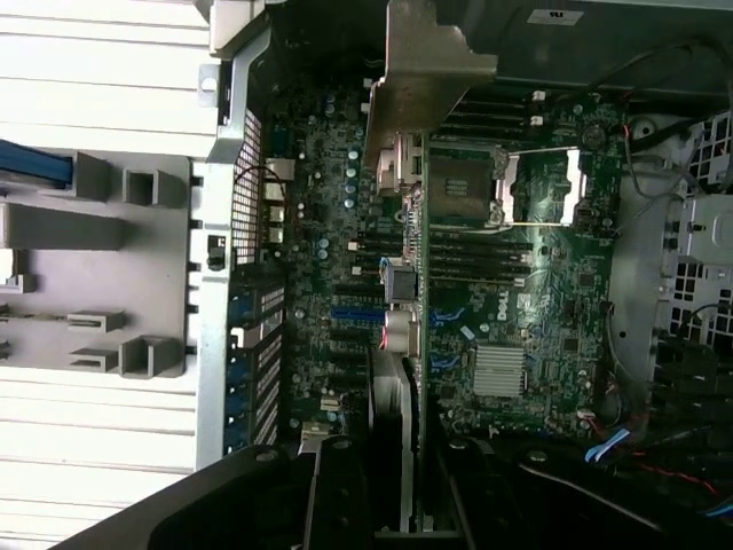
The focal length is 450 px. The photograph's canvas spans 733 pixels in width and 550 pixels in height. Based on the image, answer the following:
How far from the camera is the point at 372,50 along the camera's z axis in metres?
0.35

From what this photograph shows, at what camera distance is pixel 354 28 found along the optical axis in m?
0.31

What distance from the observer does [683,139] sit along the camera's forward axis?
1.321 feet

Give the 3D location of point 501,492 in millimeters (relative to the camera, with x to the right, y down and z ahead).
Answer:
(27, 42, 89)

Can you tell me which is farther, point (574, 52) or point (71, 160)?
point (71, 160)

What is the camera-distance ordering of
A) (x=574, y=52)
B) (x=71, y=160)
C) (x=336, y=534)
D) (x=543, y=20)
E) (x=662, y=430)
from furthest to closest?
1. (x=71, y=160)
2. (x=662, y=430)
3. (x=574, y=52)
4. (x=543, y=20)
5. (x=336, y=534)

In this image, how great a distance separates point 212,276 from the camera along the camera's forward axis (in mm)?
254

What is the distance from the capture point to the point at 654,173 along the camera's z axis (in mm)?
403

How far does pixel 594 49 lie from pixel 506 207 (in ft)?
0.43

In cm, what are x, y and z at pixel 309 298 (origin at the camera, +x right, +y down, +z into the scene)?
(-5.0, 1.6, 40.5)

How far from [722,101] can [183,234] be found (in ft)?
1.61

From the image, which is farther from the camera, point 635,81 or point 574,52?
point 635,81

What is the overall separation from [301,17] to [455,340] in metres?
0.28

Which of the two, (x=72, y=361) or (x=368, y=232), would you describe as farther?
(x=72, y=361)

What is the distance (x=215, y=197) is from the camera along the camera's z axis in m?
0.25

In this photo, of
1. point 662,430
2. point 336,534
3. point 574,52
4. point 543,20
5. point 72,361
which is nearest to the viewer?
point 336,534

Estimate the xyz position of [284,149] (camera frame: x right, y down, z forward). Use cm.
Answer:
(-7.0, -11.4, 39.2)

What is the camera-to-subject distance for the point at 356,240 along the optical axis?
0.39m

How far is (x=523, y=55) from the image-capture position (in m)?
0.34

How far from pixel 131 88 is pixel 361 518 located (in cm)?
45.6

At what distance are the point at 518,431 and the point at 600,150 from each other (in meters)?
0.26

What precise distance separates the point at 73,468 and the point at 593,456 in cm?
47.3

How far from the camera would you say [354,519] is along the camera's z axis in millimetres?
79
